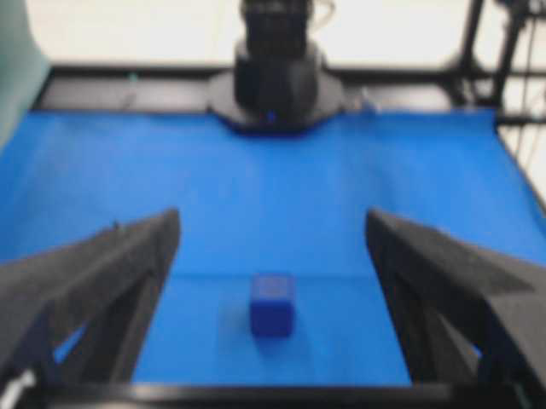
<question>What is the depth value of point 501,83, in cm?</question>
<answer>83.1 centimetres</answer>
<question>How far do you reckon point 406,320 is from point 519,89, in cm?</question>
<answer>87.8 centimetres</answer>
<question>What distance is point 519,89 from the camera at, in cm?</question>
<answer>89.1 centimetres</answer>
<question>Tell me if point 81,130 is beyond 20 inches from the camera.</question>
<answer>Yes</answer>
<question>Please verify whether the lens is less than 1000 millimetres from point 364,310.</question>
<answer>Yes</answer>
